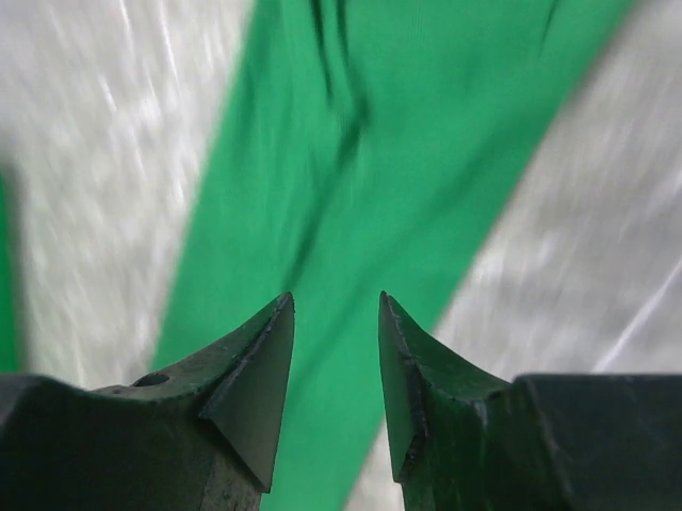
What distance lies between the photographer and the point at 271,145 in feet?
0.908

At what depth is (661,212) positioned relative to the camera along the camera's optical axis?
8.28 inches

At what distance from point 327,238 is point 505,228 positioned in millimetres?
108

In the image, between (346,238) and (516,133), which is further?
(346,238)

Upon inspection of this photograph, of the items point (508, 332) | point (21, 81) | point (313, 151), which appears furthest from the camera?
point (21, 81)

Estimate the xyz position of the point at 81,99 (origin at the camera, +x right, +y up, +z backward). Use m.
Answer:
(-0.214, 0.123, -0.330)

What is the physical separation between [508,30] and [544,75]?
1.18 inches

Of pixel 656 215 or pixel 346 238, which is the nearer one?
pixel 656 215

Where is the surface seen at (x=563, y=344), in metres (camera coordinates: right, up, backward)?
(0.121, -0.051, -0.235)

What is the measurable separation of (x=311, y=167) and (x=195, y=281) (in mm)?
129

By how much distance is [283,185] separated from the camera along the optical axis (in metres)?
0.277

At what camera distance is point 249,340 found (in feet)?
0.329

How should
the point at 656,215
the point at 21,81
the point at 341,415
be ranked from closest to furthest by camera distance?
the point at 656,215 → the point at 341,415 → the point at 21,81

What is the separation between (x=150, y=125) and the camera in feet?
1.019

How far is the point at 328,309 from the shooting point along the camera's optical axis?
277 millimetres

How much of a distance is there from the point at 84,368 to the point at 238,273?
198 millimetres

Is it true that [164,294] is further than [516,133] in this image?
Yes

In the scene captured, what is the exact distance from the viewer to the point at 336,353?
280mm

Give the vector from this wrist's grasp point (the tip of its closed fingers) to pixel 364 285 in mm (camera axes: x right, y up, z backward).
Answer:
(15, -2, -117)

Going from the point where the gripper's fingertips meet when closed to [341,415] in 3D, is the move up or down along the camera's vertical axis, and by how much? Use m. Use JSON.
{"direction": "down", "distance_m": 0.093}

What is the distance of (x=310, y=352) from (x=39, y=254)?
0.902 ft

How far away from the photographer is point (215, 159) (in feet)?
0.960

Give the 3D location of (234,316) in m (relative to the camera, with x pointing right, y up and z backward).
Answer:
(-0.083, -0.046, -0.304)

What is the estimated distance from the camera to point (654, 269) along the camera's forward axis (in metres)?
0.215

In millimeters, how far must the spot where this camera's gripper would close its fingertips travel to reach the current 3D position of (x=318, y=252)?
127

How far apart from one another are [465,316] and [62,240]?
0.341 m

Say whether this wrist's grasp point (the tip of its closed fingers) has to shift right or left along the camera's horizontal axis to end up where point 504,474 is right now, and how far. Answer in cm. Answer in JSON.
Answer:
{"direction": "right", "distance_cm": 1.9}
